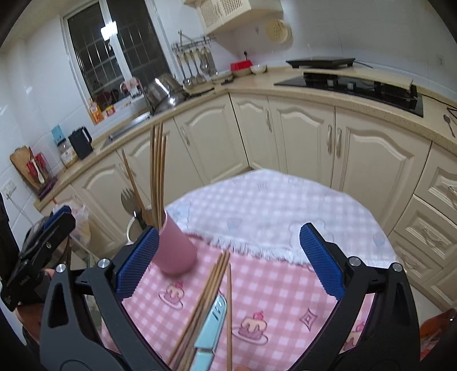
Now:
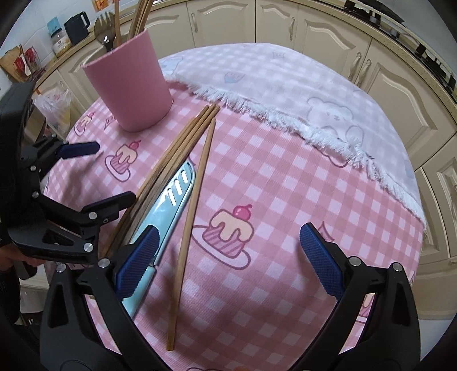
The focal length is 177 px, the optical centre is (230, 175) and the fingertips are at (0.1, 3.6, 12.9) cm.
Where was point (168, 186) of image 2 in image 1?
[211, 310]
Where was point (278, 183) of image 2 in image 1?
[276, 295]
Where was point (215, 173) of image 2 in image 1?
[238, 298]
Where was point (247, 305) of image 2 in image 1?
[271, 361]
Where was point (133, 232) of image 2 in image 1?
[196, 338]
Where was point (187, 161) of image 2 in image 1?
[219, 294]
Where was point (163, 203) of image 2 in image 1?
[211, 320]
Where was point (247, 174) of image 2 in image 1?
[257, 294]
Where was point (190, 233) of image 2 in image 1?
[230, 332]
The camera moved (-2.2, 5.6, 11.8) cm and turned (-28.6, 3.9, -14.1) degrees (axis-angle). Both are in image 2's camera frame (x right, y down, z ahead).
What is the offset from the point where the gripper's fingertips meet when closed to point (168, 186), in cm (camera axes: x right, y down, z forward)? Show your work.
In image 1: (211, 310)
Lens distortion: too large to triangulate
Depth by eye ≈ 15.2 cm
Right of the camera ≈ -5.6 cm
Down from the camera ≈ 1.0 cm
From the fingertips = (right, down, depth) - fingertips = (-5.6, 1.0, 15.2) - (0.1, 3.6, 12.9) = (-5.7, -2.6, 2.3) cm
Between the fingers? no
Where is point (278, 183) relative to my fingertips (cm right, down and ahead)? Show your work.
In image 1: (276, 295)
Lens distortion: too large to triangulate
Depth by eye ≈ 15.3 cm
Right of the camera ≈ 4.3 cm
Down from the camera ≈ 0.7 cm
From the fingertips = (right, down, depth) - fingertips = (4.3, 0.7, 15.3) - (0.1, 3.6, 12.9) = (4.2, -2.9, 2.4) cm
Between the fingers? no
